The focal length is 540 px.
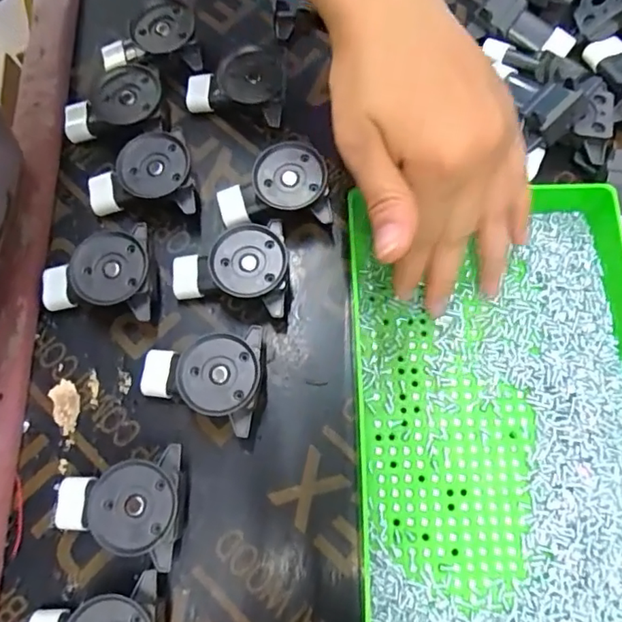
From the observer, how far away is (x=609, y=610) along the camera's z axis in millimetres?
248

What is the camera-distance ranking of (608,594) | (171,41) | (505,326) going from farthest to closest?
(171,41), (505,326), (608,594)

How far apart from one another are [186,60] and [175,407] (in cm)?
22.2

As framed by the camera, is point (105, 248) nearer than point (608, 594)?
No

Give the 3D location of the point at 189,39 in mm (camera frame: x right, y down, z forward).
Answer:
(-78, -174, 346)

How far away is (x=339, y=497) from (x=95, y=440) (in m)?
0.138

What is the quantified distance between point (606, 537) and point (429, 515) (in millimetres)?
82

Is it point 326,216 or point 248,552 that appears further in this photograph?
point 326,216

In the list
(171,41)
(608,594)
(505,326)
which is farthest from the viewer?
(171,41)

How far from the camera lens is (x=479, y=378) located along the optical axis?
29.1 cm

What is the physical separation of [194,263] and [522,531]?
0.227 metres

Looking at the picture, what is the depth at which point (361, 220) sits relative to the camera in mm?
300

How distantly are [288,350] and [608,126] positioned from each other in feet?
0.766

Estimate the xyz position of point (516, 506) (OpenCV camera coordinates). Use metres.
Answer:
(0.104, 0.099, 0.273)

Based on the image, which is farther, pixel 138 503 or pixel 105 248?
pixel 105 248

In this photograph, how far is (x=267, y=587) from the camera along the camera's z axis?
27.4 centimetres

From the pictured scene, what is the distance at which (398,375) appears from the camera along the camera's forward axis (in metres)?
0.294

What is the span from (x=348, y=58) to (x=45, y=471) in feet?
0.858

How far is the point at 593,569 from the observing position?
25.4 cm

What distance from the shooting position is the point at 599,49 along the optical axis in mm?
359

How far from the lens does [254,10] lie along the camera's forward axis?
380 millimetres

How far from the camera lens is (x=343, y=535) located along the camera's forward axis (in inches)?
11.07

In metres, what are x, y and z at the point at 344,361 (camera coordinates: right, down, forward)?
(0.019, 0.029, 0.308)
